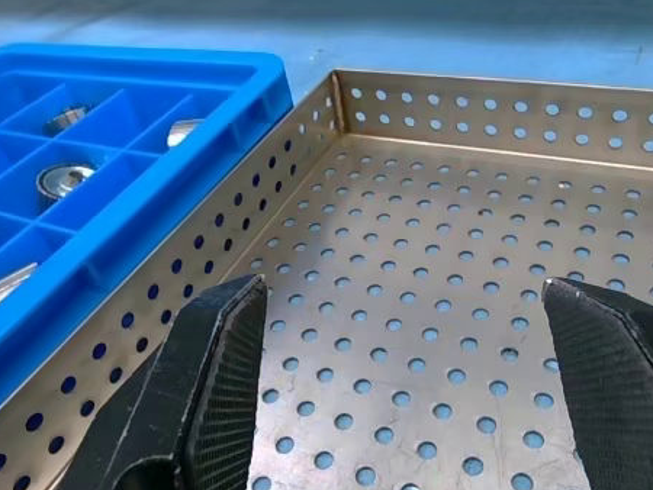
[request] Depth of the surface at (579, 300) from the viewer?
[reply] 8.9 centimetres from the camera.
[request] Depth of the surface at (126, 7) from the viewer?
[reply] 60.6 centimetres from the camera.
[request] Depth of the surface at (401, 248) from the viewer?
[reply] 24.9 centimetres from the camera.
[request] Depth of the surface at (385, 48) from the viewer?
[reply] 40.7 centimetres from the camera.
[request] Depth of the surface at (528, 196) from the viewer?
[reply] 26.3 centimetres from the camera.
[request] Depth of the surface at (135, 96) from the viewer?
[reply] 33.9 centimetres from the camera.
